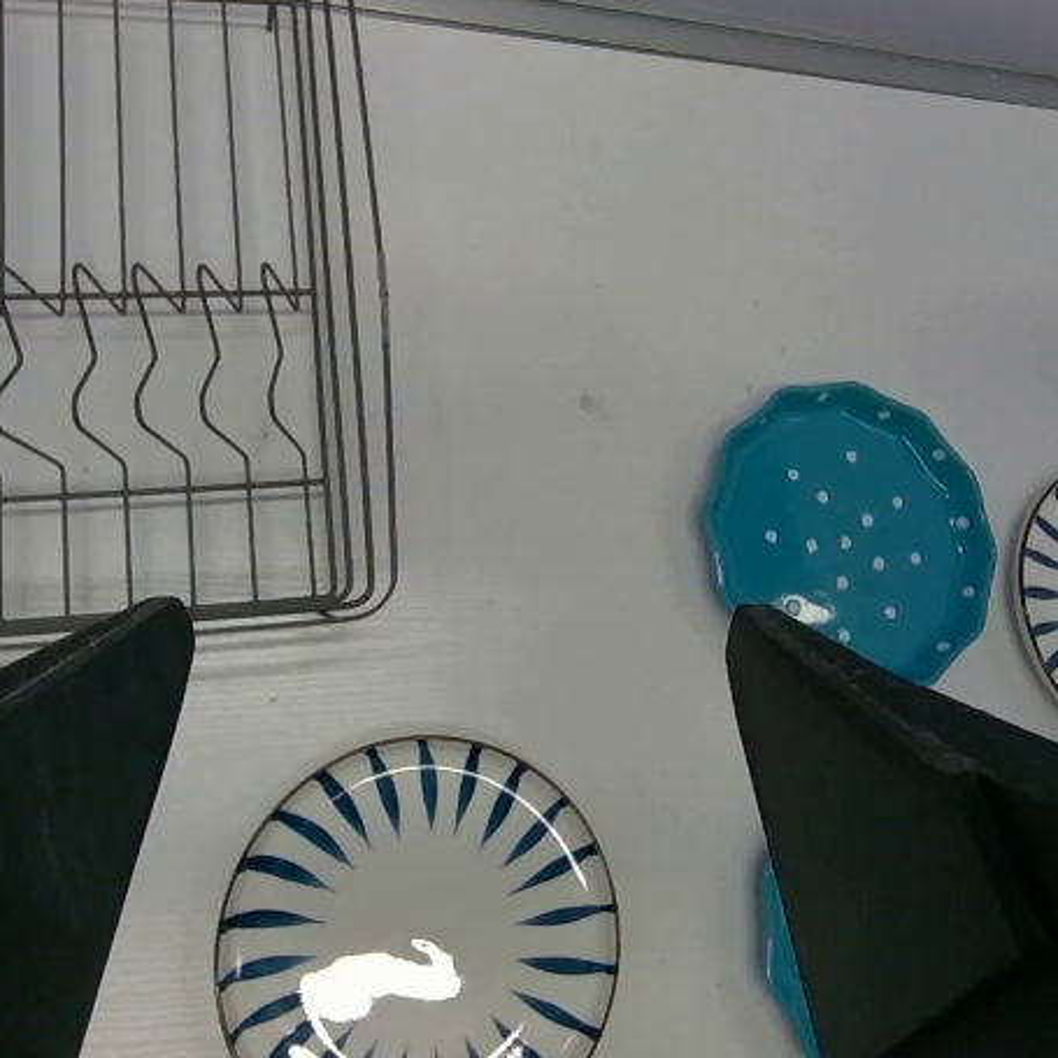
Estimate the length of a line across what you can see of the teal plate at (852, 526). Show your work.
True size: about 18.9 cm
Edge pixels: (717, 467), (993, 573)
Apparent size = sqrt((993 - 717)^2 + (573 - 467)^2) = 296 px
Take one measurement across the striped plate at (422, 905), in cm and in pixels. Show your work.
True size: about 20.0 cm
Edge pixels: (226, 896), (615, 896)
Apparent size = 615 - 226 = 389 px
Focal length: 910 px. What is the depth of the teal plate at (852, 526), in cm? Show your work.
Distance from the camera = focal length * true size / apparent size = 910 * 18.9 / 296 = 58.1 cm
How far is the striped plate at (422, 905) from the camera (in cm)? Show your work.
Distance from the camera = focal length * true size / apparent size = 910 * 20.0 / 389 = 46.8 cm
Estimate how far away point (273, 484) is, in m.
0.49
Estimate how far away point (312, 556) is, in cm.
49.0
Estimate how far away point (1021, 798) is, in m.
0.07
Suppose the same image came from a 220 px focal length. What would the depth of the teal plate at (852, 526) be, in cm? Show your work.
Distance from the camera = focal length * true size / apparent size = 220 * 18.9 / 296 = 14.0 cm
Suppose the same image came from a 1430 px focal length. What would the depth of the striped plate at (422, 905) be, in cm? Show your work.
Distance from the camera = focal length * true size / apparent size = 1430 * 20.0 / 389 = 73.5 cm
